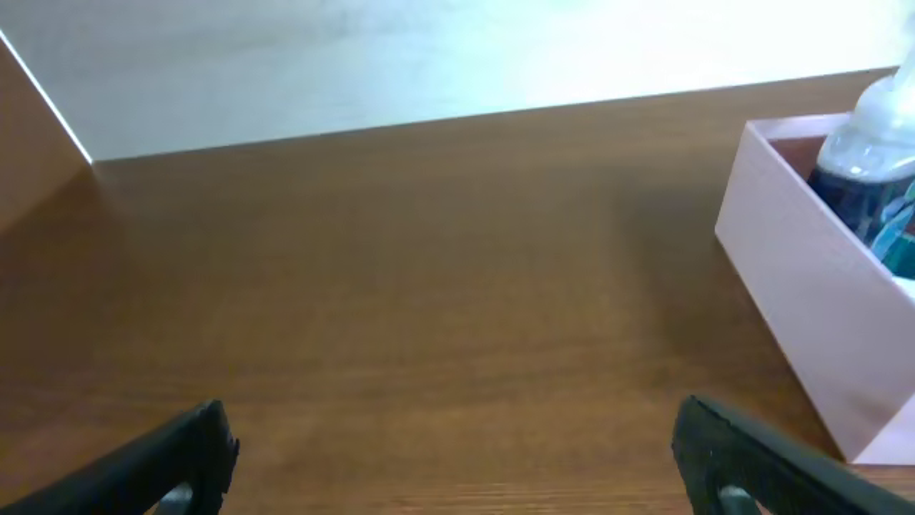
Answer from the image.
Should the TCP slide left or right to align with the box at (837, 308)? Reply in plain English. The box is positioned to the gripper's right.
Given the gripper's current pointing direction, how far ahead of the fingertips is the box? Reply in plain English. The approach depth from the fingertips to the box is about 0.121m.
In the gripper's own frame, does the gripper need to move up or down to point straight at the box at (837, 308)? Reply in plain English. In the gripper's own frame, pointing straight at the box at (837, 308) requires the gripper to move down.
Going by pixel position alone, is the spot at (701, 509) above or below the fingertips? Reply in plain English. In the shot, the spot at (701, 509) is below the fingertips.
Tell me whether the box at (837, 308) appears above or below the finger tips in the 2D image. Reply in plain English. The box at (837, 308) appears above the finger tips in the 2D image.
